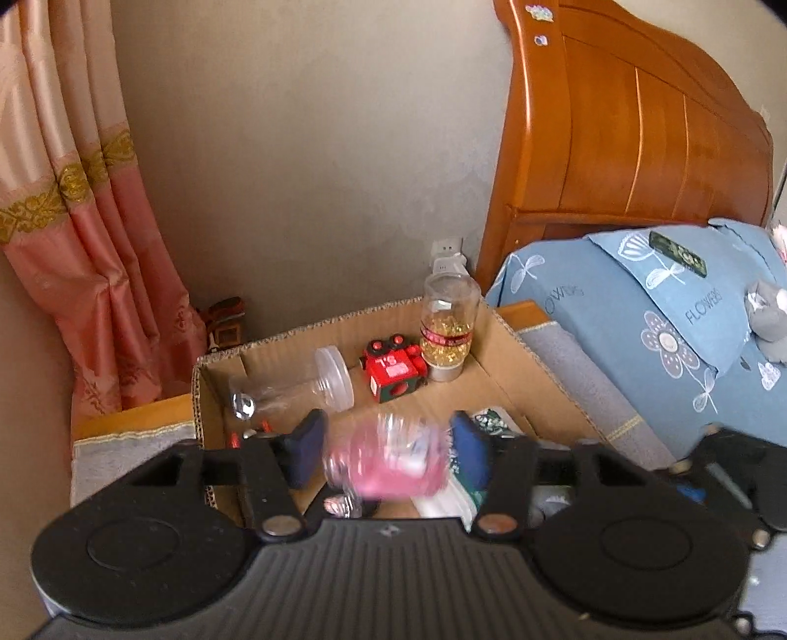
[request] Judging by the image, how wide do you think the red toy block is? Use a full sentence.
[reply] From the image, the width of the red toy block is estimated at 5.1 cm.
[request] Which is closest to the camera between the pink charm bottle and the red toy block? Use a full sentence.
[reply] Measured from the camera, the closer of the pink charm bottle and the red toy block is the pink charm bottle.
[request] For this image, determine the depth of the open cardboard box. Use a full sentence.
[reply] As far as I can tell, the open cardboard box is 30.5 cm from the camera.
